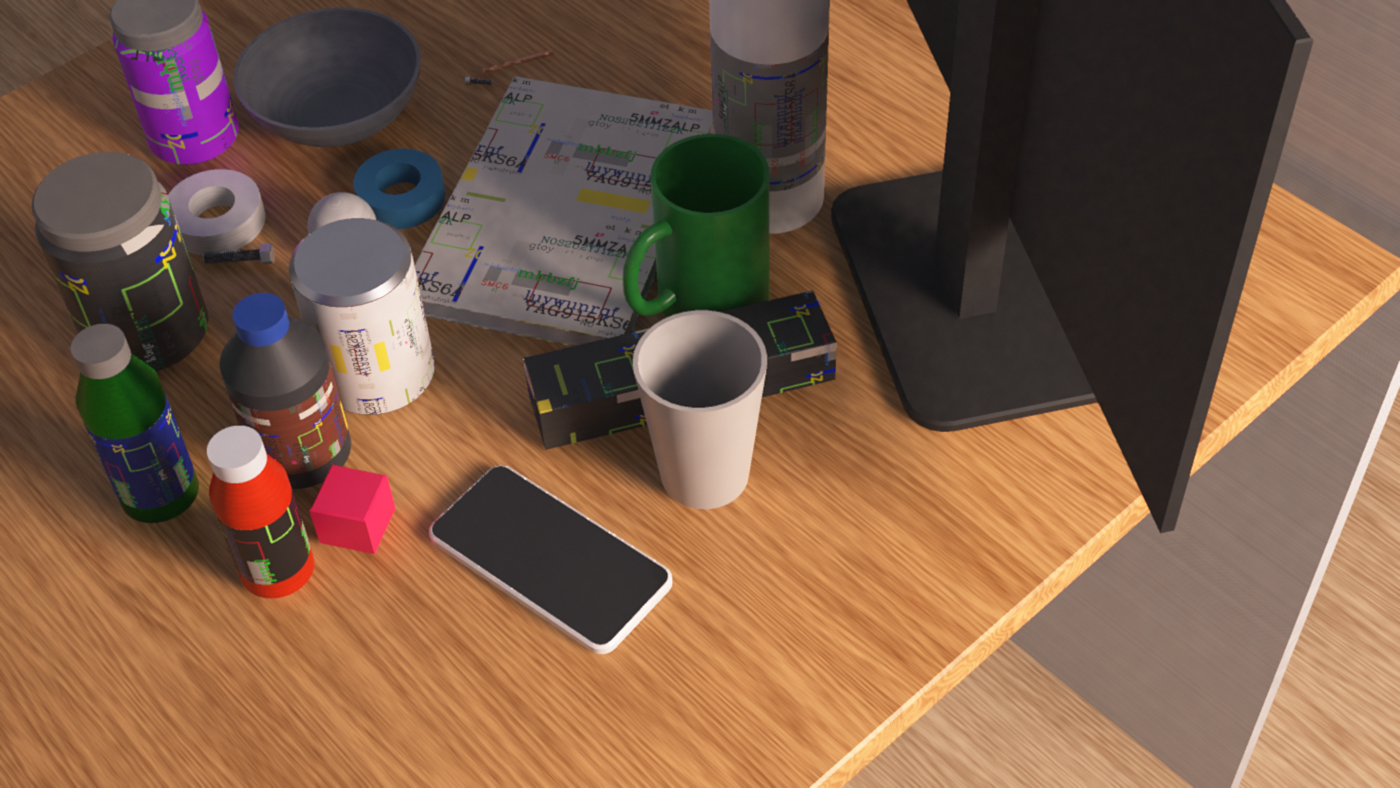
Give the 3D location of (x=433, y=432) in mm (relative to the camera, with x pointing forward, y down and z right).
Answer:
(1180, 24, -168)

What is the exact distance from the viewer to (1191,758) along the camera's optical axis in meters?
1.86

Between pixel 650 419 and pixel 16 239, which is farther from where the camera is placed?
pixel 16 239

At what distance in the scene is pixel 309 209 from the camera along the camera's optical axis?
1312mm

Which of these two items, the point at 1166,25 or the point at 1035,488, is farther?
the point at 1035,488

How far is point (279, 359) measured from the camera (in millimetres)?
1082

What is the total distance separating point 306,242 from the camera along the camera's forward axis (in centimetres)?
113.6

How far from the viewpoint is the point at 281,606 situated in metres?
1.10

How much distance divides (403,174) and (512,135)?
0.08 m

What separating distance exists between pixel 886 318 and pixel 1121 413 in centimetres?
22.9

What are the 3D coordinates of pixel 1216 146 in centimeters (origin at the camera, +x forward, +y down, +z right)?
(83.6, -11.1, 23.1)

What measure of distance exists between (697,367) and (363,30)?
1.453 ft

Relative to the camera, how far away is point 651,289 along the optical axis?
1254mm

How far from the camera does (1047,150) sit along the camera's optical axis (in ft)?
3.49

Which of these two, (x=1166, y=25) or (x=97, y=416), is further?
(x=97, y=416)

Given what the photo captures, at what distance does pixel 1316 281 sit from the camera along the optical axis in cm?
124.1

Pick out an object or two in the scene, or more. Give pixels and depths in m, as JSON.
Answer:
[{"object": "phone", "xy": [551, 558], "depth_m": 1.106}, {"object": "jar", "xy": [120, 255], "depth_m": 1.133}]

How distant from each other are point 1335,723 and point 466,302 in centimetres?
114.2
